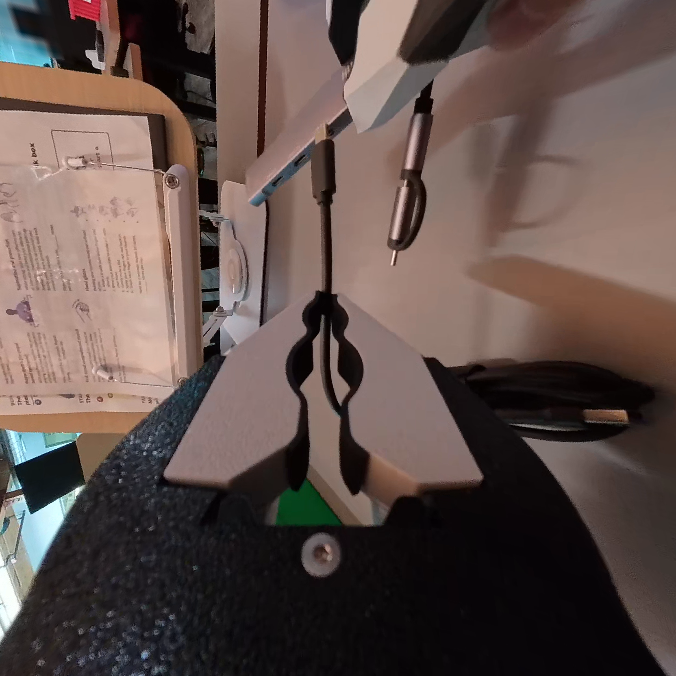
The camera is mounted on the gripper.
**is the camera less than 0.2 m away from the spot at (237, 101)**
No

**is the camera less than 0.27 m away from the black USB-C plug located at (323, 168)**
Yes

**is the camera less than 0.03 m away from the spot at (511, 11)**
No

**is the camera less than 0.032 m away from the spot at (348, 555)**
No

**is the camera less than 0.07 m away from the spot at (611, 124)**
No

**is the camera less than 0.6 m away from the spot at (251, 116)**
Yes

